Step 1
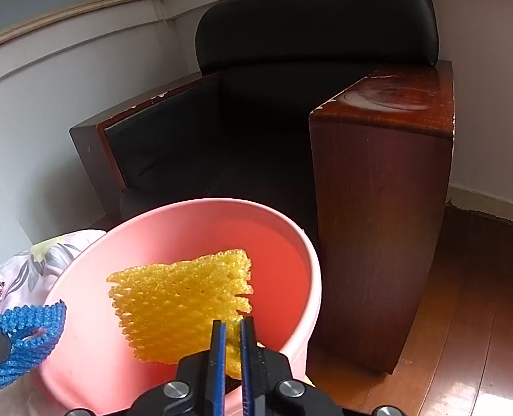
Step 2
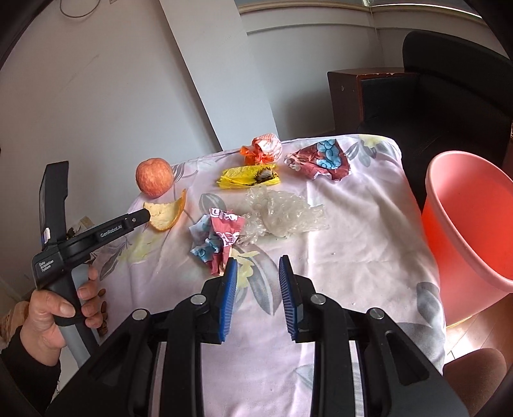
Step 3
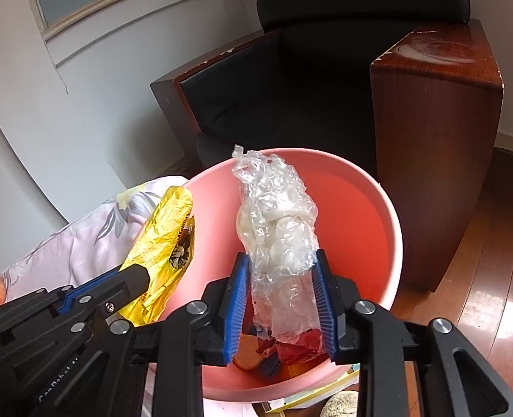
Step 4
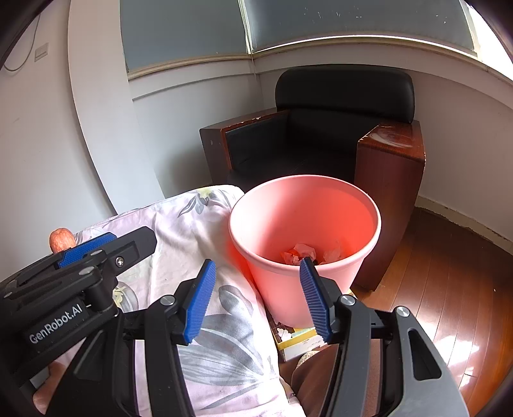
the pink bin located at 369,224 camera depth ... 27 centimeters
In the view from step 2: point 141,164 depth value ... 35 centimeters
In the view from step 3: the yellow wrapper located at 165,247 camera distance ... 16 centimeters
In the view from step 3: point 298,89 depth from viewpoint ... 76 centimeters
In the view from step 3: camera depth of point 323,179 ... 24 centimeters
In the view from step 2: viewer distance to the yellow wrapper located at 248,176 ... 29 centimeters
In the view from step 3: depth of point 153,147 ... 120 centimeters
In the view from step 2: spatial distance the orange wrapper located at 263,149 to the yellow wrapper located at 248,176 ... 5 centimeters
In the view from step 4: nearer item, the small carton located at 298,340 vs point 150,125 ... the small carton located at 298,340
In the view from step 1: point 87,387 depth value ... 19 centimeters
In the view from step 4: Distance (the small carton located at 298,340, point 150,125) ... 124 centimeters
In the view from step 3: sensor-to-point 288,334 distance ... 11 centimeters
